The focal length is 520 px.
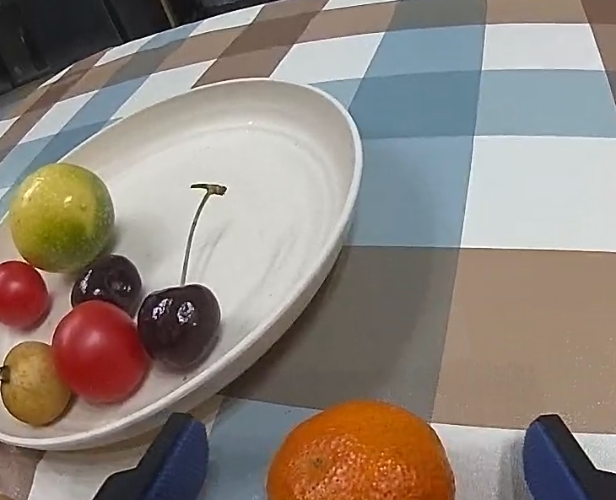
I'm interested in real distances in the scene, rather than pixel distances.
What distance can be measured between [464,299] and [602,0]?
0.270m

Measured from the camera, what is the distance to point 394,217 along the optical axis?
189 millimetres

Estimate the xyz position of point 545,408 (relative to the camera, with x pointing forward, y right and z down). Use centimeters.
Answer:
(12.0, 6.1, 4.1)

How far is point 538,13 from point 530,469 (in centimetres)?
28.9

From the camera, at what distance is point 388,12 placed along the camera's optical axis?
0.340m

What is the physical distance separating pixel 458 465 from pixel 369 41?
0.881ft

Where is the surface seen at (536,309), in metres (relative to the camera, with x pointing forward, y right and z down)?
(0.142, 0.067, 0.017)

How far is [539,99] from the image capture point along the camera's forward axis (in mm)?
215

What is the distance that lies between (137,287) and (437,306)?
108 millimetres

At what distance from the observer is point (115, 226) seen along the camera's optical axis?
23.9 centimetres

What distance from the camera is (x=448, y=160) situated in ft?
0.664

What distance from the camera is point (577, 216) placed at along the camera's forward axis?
16.1cm

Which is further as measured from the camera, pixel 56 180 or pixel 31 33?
pixel 31 33

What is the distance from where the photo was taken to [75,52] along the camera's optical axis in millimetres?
1997

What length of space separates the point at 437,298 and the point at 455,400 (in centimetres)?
3.6

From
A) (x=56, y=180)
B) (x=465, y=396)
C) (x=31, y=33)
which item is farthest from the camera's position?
(x=31, y=33)

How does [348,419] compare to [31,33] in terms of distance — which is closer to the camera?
[348,419]

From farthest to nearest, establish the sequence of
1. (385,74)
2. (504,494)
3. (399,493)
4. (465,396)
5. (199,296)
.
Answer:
(385,74), (199,296), (465,396), (504,494), (399,493)

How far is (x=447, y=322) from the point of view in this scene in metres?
0.149

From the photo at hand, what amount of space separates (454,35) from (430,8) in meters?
0.060

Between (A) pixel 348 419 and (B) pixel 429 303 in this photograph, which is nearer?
(A) pixel 348 419

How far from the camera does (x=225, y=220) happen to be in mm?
212

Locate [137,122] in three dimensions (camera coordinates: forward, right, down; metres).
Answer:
(0.271, -0.095, -0.071)
